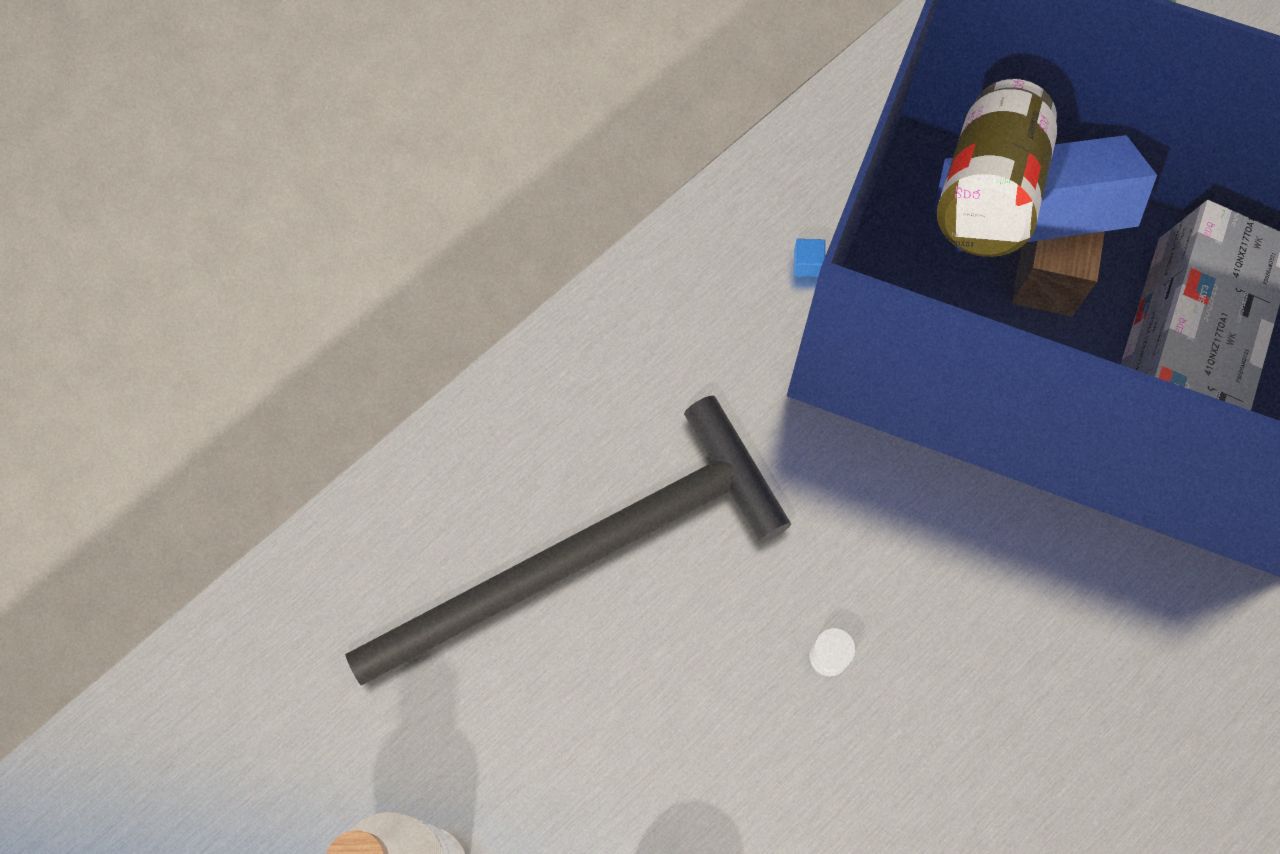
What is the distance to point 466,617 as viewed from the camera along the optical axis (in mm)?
956

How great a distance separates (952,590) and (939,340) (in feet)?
0.712

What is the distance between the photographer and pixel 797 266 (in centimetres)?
104.9

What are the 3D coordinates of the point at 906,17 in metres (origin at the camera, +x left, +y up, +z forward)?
(-0.220, 0.338, 1.143)

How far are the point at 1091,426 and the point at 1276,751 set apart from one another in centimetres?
27.4

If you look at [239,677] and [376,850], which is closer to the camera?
[376,850]

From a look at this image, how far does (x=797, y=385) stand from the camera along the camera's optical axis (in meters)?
1.007

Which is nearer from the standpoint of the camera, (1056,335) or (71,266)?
(1056,335)

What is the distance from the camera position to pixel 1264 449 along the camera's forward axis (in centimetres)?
82.1

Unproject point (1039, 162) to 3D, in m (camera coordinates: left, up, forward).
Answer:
(-0.253, 0.168, 0.877)

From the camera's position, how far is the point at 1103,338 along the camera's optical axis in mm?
1045

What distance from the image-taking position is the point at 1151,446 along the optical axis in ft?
2.872

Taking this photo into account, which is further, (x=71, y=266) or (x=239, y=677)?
(x=71, y=266)

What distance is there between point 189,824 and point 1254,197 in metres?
0.882

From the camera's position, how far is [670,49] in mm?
1925

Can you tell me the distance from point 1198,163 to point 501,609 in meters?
0.602

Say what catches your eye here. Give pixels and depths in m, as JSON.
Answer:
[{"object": "cylinder", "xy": [832, 652], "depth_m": 0.937}, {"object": "block", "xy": [809, 257], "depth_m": 1.047}]

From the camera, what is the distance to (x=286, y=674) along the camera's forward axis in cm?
96.7
